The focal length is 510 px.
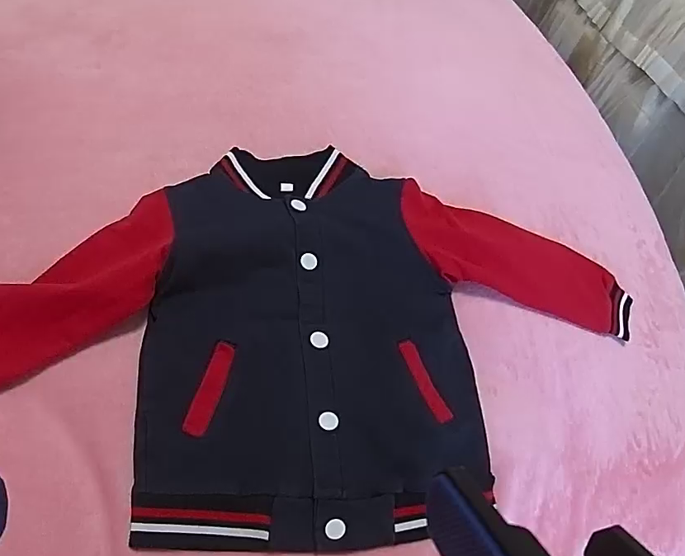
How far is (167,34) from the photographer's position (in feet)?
2.389

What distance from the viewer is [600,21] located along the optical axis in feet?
4.824

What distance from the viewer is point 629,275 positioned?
2.215 feet

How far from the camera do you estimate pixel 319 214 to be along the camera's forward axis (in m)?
0.572

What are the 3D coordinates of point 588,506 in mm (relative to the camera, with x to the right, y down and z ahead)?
(285, 231, 472)

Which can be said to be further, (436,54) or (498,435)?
(436,54)

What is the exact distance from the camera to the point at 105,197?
0.522 metres

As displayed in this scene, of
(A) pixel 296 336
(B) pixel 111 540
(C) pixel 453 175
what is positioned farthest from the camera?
(C) pixel 453 175

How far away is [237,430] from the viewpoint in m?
0.421

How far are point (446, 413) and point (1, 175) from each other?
57.2cm

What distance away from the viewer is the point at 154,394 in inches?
16.38

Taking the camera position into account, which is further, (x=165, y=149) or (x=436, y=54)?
(x=436, y=54)

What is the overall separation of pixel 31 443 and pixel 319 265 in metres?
0.334

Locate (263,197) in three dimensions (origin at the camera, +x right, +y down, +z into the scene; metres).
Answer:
(-0.087, -0.091, 0.569)

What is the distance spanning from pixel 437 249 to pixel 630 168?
0.556 m

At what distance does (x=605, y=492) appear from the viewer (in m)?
0.485

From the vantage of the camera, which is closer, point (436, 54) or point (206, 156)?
point (206, 156)

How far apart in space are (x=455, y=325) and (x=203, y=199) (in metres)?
0.308

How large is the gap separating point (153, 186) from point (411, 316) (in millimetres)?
320

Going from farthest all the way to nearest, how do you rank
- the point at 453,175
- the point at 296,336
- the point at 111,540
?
the point at 453,175
the point at 296,336
the point at 111,540

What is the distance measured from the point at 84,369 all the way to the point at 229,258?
182 mm

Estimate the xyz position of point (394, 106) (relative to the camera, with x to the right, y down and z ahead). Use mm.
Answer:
(86, -256, 738)

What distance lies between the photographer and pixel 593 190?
2.505 feet
